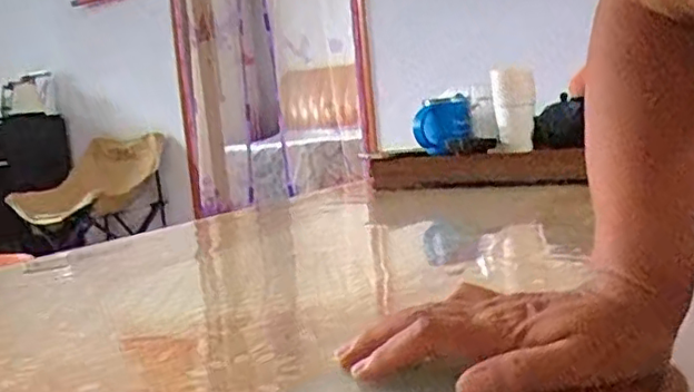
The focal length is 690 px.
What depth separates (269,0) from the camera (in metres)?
2.080

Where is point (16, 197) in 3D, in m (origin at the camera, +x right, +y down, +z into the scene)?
(-1.284, 0.006, 2.671)

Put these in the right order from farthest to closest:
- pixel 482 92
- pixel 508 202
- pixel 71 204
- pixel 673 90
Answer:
pixel 71 204
pixel 482 92
pixel 508 202
pixel 673 90

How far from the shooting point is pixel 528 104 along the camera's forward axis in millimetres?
1172

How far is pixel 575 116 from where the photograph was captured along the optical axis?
119.7 cm

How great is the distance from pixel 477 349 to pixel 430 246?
2.972 feet

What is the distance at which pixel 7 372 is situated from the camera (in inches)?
17.13

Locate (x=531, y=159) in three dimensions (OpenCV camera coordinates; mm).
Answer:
(323, -63, 1208)

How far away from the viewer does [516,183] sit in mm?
1210

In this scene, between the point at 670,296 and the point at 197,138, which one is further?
the point at 197,138

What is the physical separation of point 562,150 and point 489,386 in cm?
93.8

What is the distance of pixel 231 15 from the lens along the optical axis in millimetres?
2778

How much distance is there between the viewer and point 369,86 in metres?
2.329

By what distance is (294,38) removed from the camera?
2.224m

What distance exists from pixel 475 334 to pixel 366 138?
203.4 cm

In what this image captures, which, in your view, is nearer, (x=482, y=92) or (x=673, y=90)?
(x=673, y=90)

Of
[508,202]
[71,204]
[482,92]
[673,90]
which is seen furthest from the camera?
[71,204]

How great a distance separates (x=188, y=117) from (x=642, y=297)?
89.81 inches

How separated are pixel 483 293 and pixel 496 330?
0.050 m

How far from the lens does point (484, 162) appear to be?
125.6 cm

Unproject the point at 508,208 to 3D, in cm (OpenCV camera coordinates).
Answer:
(28.1, 2.2, 119.5)

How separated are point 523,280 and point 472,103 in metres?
0.364
